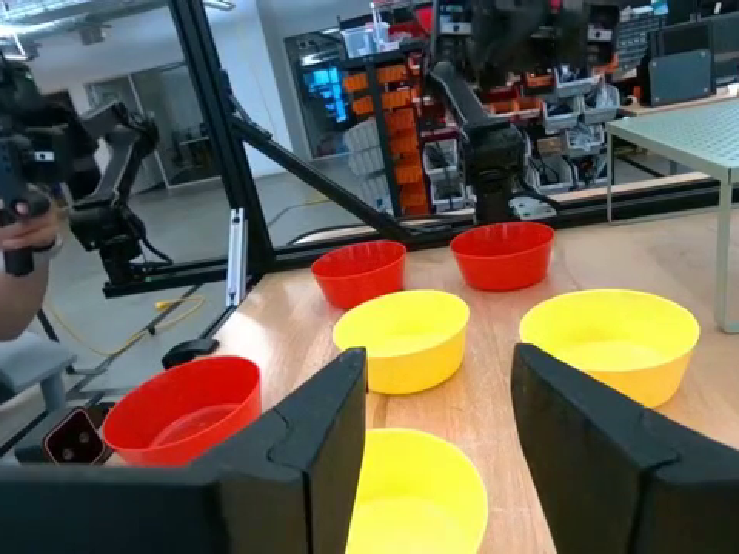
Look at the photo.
camera range to the surface at <485, 387> ... 0.395 m
depth to the surface at <581, 237> ... 0.646 m
nearer of the surface at <598, 473> and the surface at <652, 297> ... The surface at <598, 473>
the surface at <321, 108>–the surface at <485, 387> distance ... 4.646 m
